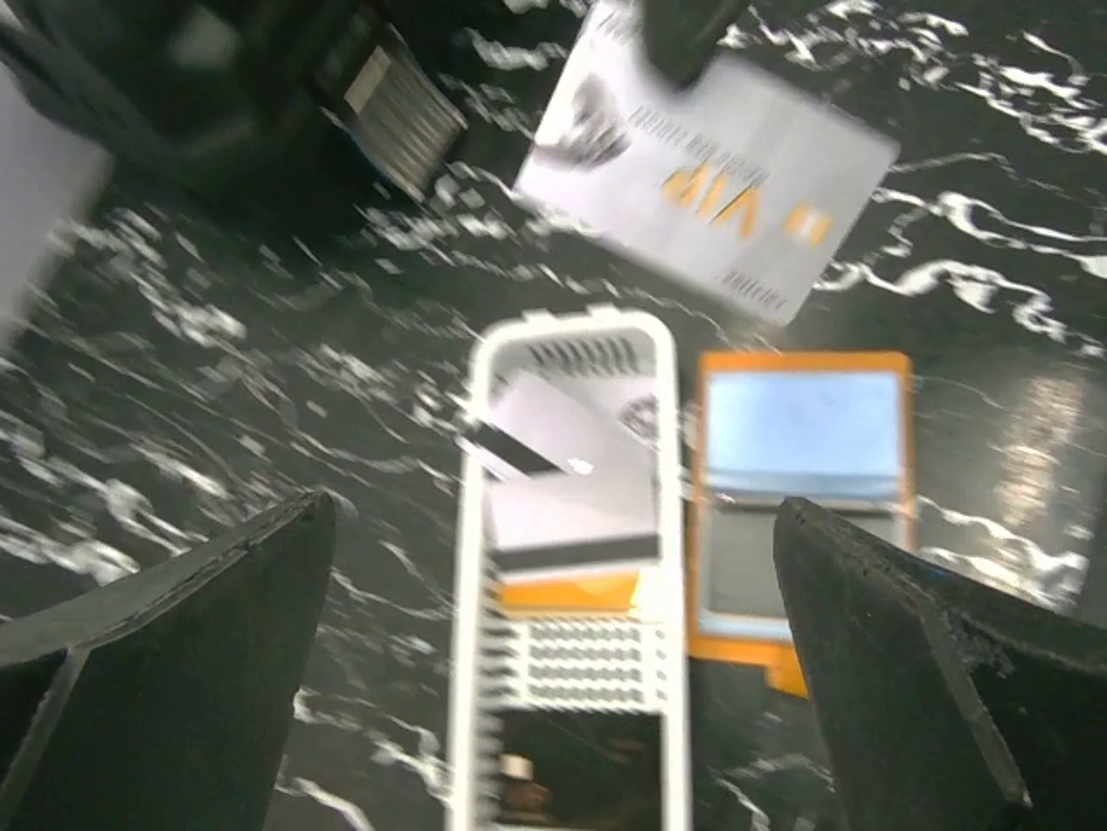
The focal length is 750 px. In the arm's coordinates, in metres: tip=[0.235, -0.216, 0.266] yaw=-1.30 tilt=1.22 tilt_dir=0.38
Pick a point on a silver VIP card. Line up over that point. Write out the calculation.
Silver VIP card: pixel (718, 173)
Where the gripper would land: (678, 603)
Gap right in the picture ≈ 0.038 m
Gap up in the picture ≈ 0.091 m
Picture right, in the arm's axes = (cos(yaw), sin(yaw)) = (cos(-1.30), sin(-1.30)) = (0.267, -0.964)
Picture up, in the arm's axes = (-sin(yaw), cos(yaw)) = (0.964, 0.267)
Move = gap right · picture right + gap up · picture up = 0.038 · (0.267, -0.964) + 0.091 · (0.964, 0.267) = (0.098, -0.012) m
New position = tip + move = (0.235, -0.216) + (0.098, -0.012) = (0.333, -0.228) m
Length of the move = √(0.098² + (-0.012)²) = 0.099 m
Already lined up (within 0.02 m)? 0.099 ≥ 0.02, so no
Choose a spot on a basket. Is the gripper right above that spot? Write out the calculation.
Basket: pixel (592, 662)
Where the gripper would land: (678, 603)
Gap right in the picture ≈ -0.048 m
Gap up in the picture ≈ -0.025 m
Picture right, in the arm's axes = (cos(yaw), sin(yaw)) = (cos(-1.30), sin(-1.30)) = (0.267, -0.964)
Picture up, in the arm's axes = (-sin(yaw), cos(yaw)) = (0.964, 0.267)
Move = gap right · picture right + gap up · picture up = -0.048 · (0.267, -0.964) + (-0.025) · (0.964, 0.267) = (-0.037, 0.040) m
New position = tip + move = (0.235, -0.216) + (-0.037, 0.040) = (0.198, -0.176) m
Length of the move = √((-0.037)² + 0.040²) = 0.054 m
Lined up (within 0.02 m)? 0.054 ≥ 0.02, so no
